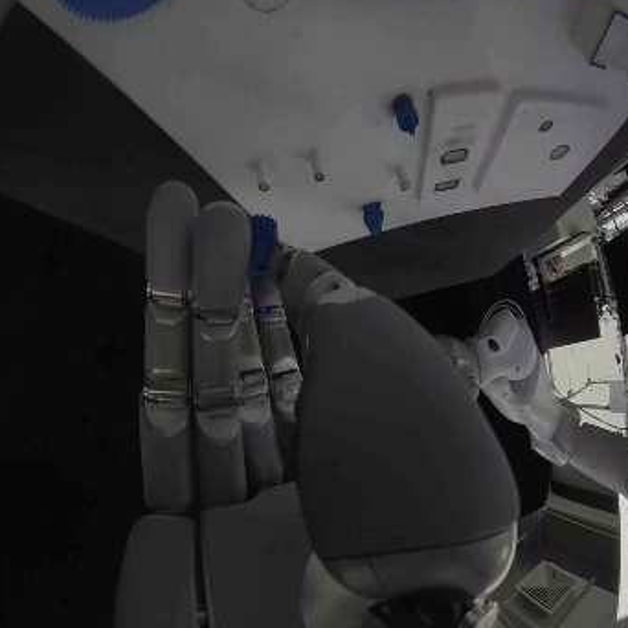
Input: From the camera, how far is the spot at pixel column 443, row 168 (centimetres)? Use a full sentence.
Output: The spot at pixel column 443, row 168 has a depth from the camera of 18.1 cm.
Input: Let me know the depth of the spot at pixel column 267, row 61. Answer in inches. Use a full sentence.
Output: In this image, the depth of the spot at pixel column 267, row 61 is roughly 4.0 in.
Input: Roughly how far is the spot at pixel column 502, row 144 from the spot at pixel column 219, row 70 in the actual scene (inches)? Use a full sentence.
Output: The segment joining the spot at pixel column 502, row 144 and the spot at pixel column 219, row 70 has a length of 8.2 in.
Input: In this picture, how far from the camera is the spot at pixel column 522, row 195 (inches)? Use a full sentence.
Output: The distance between the lens and the spot at pixel column 522, row 195 is 8.8 in.
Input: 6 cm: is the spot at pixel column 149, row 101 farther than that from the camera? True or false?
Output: True.
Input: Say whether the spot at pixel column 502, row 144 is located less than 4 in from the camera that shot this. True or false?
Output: False.
